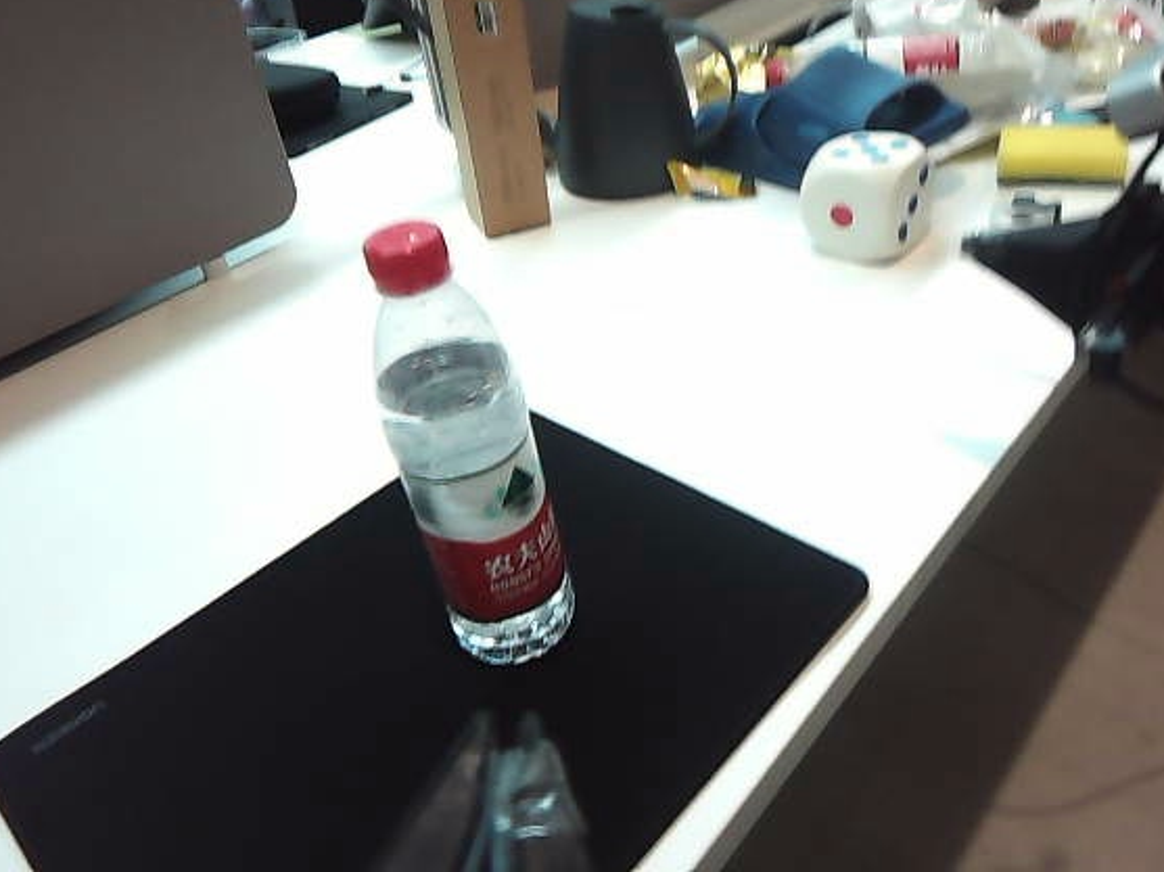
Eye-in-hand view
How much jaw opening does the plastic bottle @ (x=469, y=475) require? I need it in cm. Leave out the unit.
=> 5.9
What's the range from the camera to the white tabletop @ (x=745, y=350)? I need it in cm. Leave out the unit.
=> 68.3
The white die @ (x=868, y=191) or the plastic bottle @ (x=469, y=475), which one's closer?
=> plastic bottle
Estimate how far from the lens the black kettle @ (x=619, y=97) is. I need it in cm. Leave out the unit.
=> 88.9
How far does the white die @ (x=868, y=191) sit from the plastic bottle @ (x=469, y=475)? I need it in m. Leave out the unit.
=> 0.458
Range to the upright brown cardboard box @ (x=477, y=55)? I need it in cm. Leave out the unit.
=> 81.2
